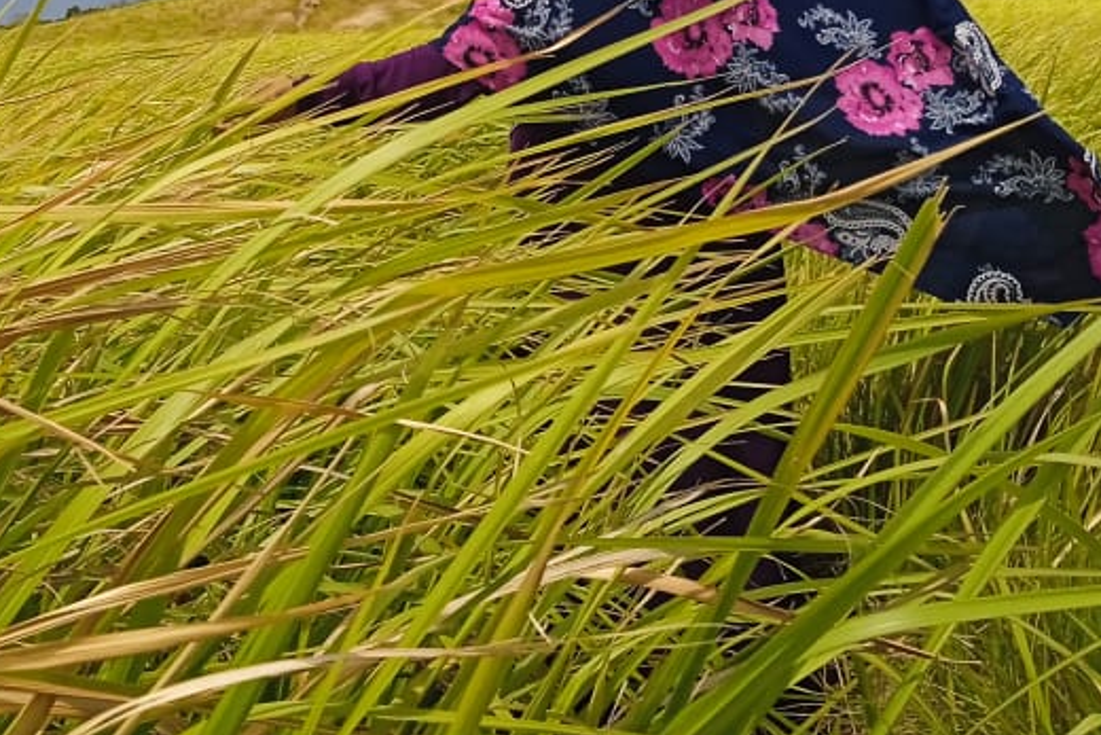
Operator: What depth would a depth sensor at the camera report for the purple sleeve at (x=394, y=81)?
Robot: 3.16 m
